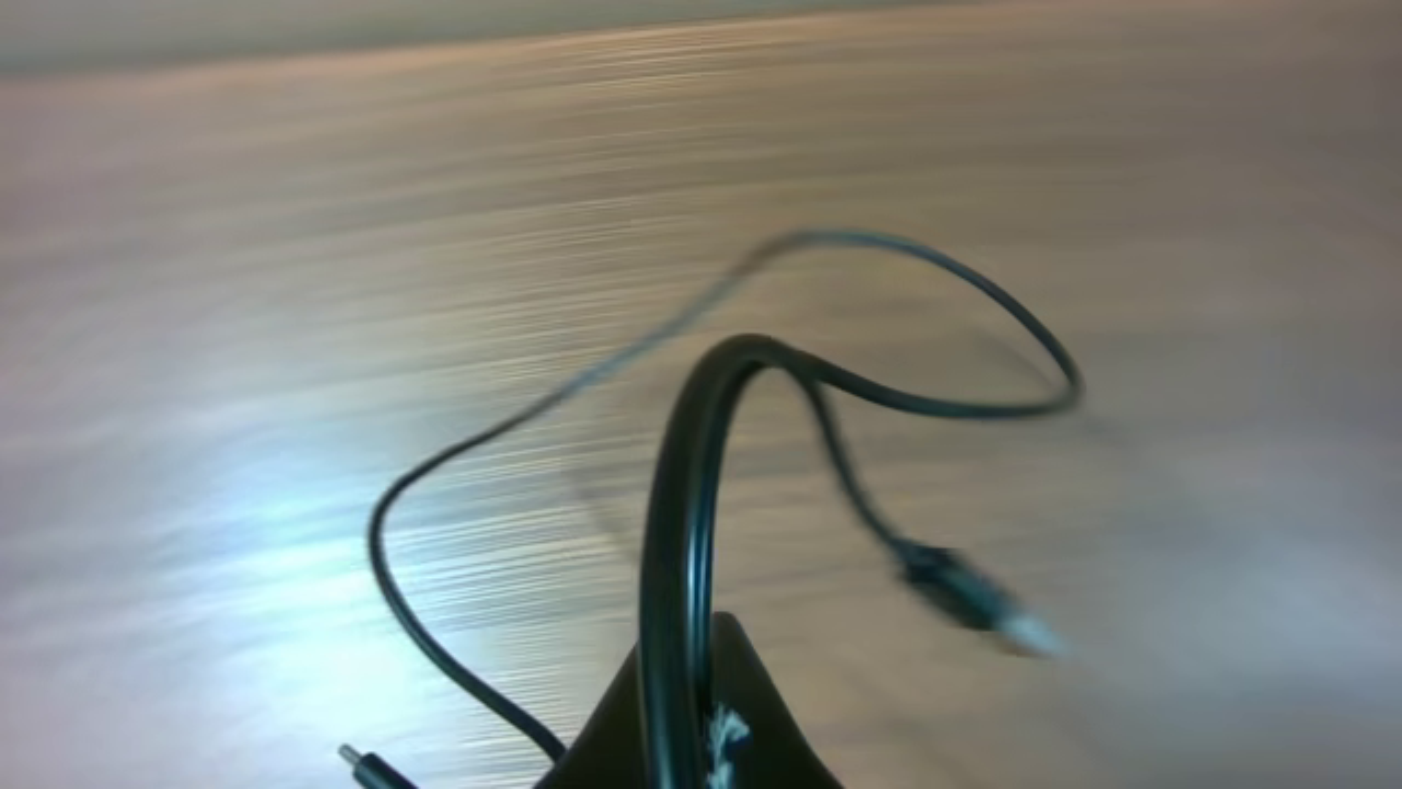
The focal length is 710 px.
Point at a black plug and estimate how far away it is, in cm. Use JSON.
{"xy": [947, 579], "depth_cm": 27.6}
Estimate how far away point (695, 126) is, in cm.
34.1
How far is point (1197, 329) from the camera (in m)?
0.30
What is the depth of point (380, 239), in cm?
32.7
